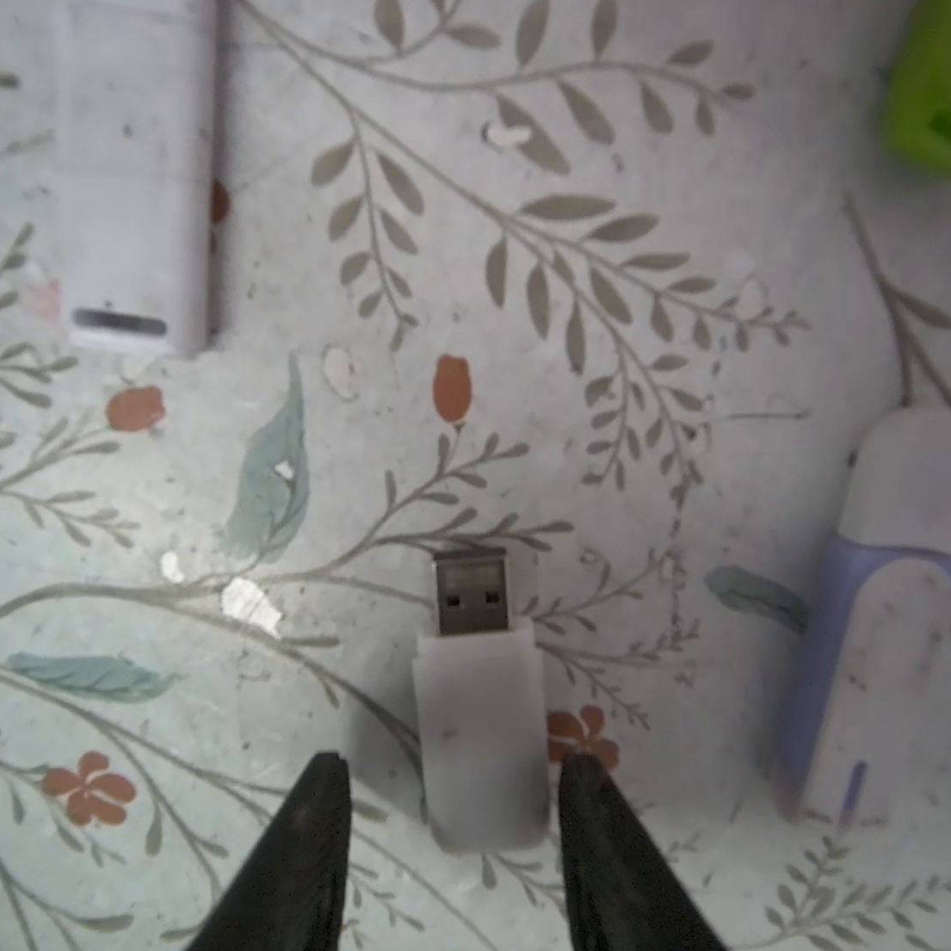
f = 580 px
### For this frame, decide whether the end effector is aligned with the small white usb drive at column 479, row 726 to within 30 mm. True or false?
true

